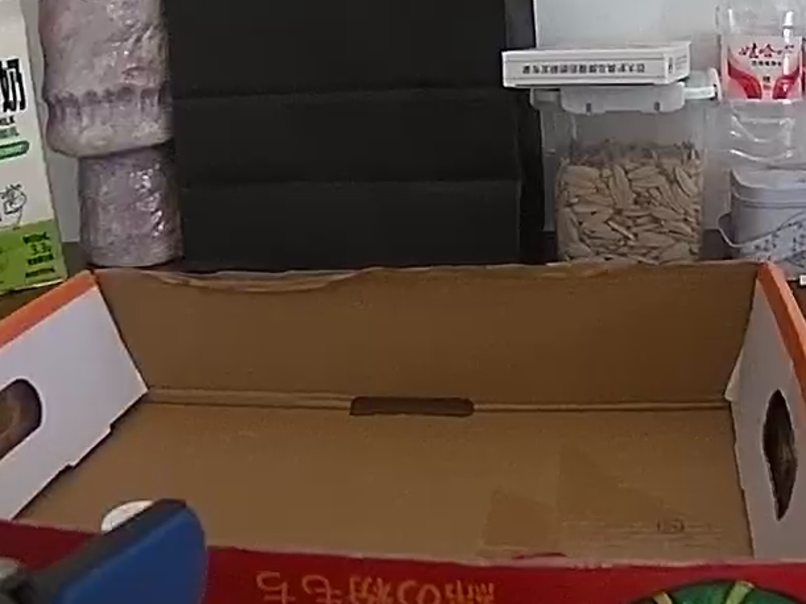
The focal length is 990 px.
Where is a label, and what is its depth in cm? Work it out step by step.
Pixel: (761, 67)
Opposite edges: (722, 65), (802, 68)
Apparent size = √((802 - 722)² + (68 - 65)²) = 80 px
Physical size ≈ 5.6 cm
Depth = focal length × physical size / apparent size = 990 × 5.6 / 80 = 69.3 cm
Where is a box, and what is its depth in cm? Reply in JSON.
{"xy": [454, 484], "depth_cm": 38.3}
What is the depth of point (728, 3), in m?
0.674
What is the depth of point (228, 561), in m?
0.220
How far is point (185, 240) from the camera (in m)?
0.689
